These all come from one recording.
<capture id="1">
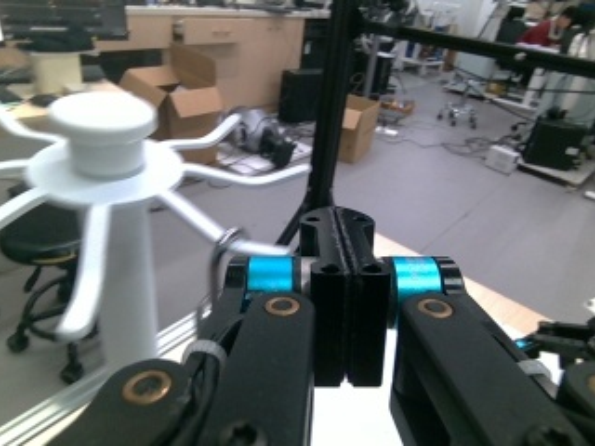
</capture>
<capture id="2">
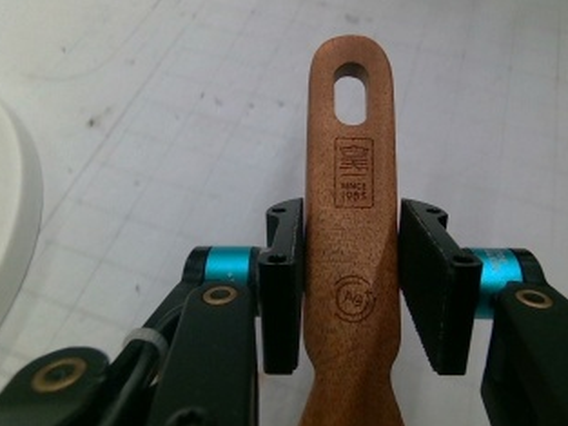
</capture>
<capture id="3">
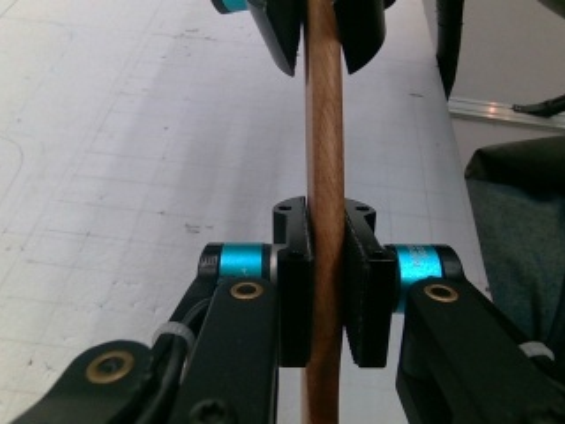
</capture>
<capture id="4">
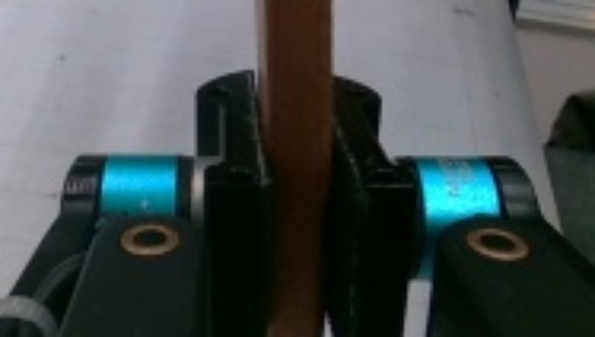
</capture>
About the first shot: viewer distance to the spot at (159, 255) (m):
1.76
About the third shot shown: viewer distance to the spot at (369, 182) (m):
0.24
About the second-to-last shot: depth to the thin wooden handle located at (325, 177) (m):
0.09
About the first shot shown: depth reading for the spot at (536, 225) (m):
2.38
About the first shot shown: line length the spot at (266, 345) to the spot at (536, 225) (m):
2.71
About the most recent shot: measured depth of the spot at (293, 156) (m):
0.09
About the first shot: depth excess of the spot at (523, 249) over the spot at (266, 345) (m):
2.07
